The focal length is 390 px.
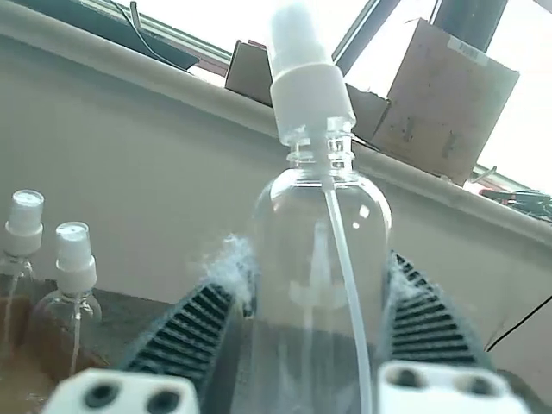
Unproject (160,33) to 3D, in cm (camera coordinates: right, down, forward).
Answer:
(-20.4, -30.8, 69.8)

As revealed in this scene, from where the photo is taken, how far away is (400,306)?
0.101 meters

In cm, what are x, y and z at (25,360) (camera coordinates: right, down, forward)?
(-20.1, 12.5, 31.3)

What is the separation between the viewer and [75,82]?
0.399 metres

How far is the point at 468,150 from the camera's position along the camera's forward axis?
0.553 m

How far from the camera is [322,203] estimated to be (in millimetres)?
106

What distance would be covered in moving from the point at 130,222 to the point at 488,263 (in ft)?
1.726

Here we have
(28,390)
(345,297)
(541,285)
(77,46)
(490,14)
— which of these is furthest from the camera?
(541,285)

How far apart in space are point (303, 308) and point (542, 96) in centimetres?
106.4

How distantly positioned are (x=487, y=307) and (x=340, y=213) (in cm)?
64.0

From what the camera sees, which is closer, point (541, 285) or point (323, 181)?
point (323, 181)

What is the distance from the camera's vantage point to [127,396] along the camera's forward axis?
7.5 centimetres

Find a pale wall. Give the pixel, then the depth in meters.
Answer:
[128,154], 0.433 meters

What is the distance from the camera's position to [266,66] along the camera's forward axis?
41.2 centimetres

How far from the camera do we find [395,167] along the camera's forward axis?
489 millimetres

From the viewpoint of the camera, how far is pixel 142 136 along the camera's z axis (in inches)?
17.01

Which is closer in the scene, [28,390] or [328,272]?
[328,272]

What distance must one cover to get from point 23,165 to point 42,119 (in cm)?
5.2
